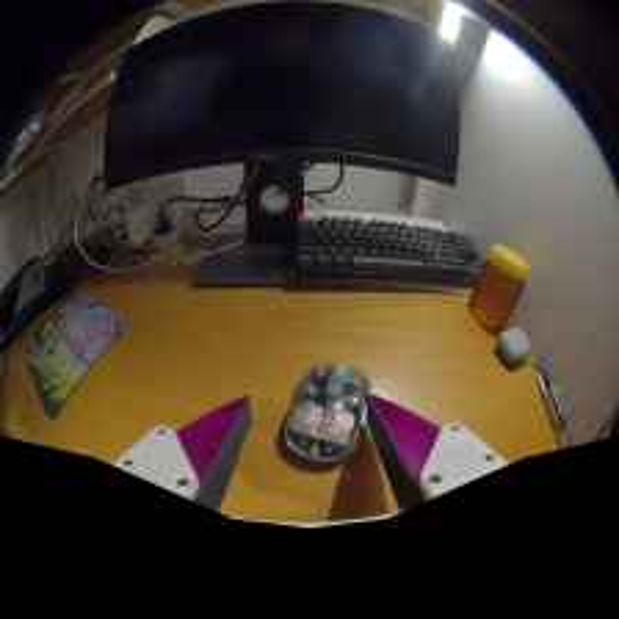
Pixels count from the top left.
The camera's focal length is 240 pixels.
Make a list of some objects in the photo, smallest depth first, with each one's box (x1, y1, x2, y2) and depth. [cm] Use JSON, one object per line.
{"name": "transparent computer mouse", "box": [285, 362, 370, 461], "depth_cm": 15.5}
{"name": "orange bottle", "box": [470, 243, 531, 332], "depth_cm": 27.2}
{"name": "black keyboard", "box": [293, 216, 481, 290], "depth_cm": 34.0}
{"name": "white power adapter", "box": [124, 202, 160, 246], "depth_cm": 39.5}

